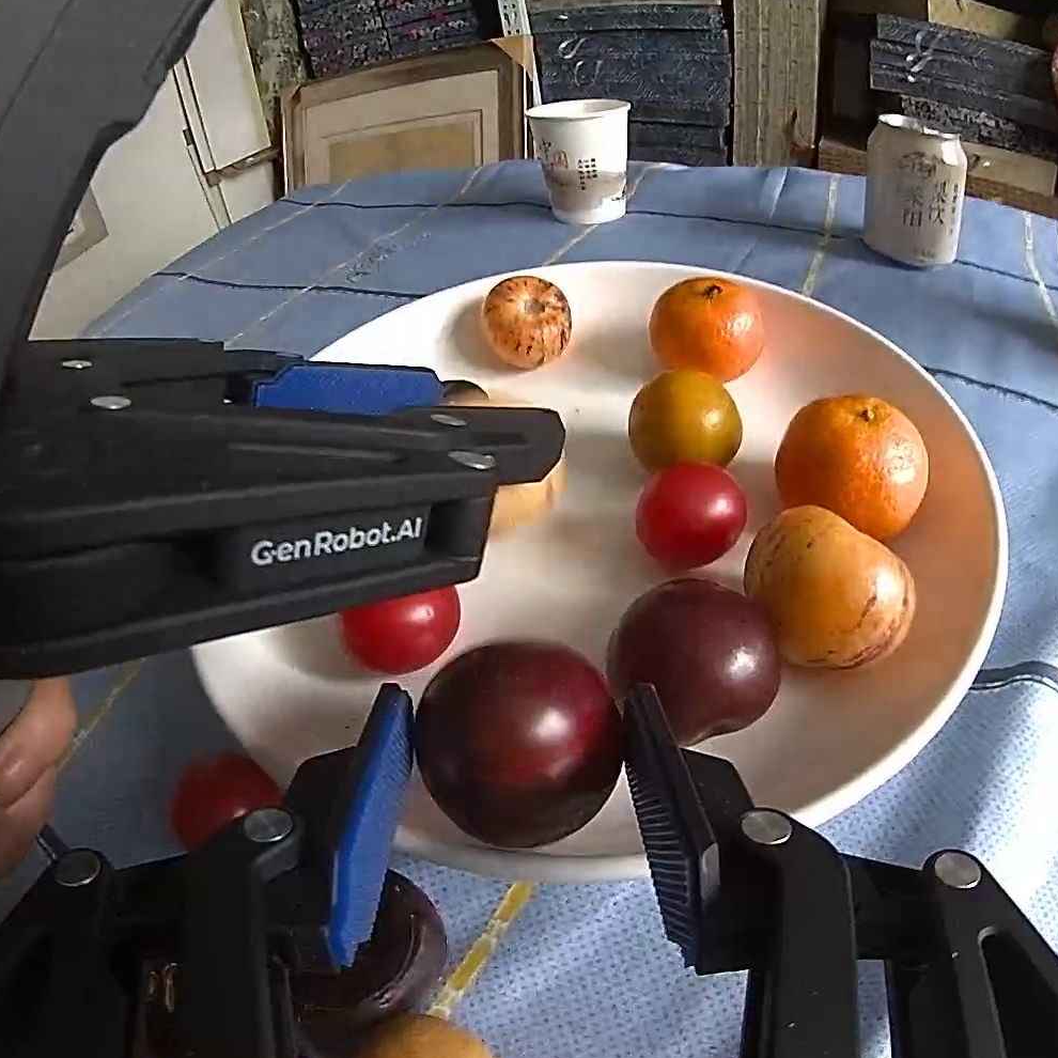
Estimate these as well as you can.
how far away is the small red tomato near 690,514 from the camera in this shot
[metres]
0.173 m.
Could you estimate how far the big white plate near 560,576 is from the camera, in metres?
0.196 m.
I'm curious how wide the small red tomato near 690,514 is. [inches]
1.2 in.
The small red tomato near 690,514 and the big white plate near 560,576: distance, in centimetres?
4.5 cm.
